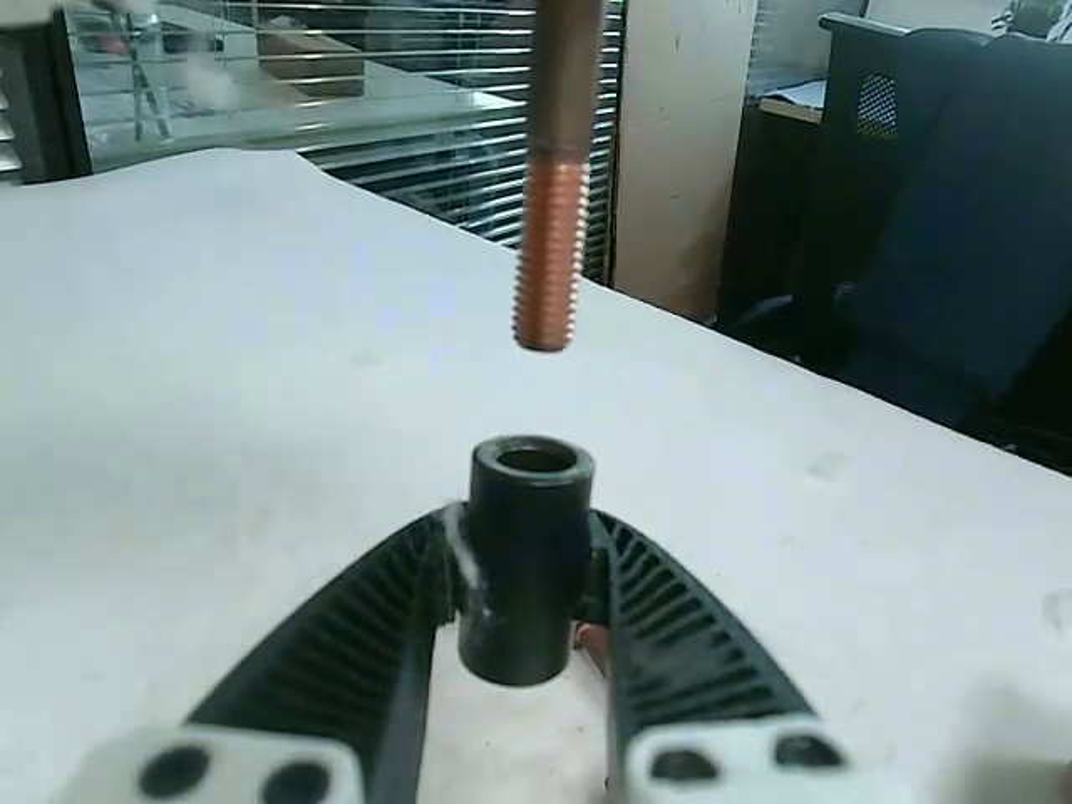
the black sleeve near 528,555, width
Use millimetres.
22 millimetres, roughly.
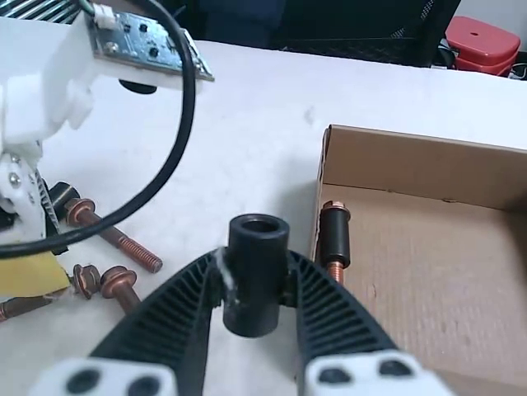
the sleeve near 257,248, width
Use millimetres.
22 millimetres, roughly.
